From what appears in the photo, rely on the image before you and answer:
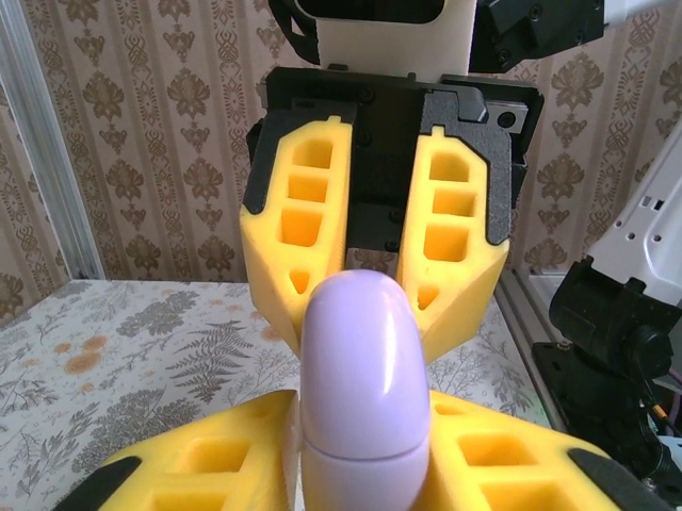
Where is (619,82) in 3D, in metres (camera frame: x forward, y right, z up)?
(0.564, 0.378, 0.239)

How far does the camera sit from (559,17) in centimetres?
19.2

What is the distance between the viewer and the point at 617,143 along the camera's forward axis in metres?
0.597

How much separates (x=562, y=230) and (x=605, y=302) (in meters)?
0.359

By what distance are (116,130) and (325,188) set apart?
69.2 cm

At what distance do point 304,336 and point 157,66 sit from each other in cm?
68.3

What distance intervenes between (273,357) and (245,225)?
1.406 ft

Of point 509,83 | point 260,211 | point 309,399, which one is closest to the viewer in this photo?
point 309,399

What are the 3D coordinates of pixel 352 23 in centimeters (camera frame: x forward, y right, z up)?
(12.3, 0.2, 7.0)

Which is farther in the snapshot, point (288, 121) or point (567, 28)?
point (567, 28)

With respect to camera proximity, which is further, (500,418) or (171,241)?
(171,241)

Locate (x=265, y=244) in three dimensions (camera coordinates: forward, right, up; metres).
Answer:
(0.101, -0.019, 0.003)

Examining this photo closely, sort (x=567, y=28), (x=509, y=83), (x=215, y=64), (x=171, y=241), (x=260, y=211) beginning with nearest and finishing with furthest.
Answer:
1. (x=260, y=211)
2. (x=509, y=83)
3. (x=567, y=28)
4. (x=215, y=64)
5. (x=171, y=241)

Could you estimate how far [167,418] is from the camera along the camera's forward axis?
1.380 ft

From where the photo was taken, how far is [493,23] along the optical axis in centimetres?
18.9

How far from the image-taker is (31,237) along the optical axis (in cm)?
67.7

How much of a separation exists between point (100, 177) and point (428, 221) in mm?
756

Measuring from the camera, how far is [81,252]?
75.0 centimetres

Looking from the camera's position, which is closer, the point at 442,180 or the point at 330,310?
the point at 330,310

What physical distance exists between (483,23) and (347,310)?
0.592 feet

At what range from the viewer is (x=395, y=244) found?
6.62 inches

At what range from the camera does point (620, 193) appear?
2.049 ft

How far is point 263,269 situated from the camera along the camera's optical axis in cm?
9.9
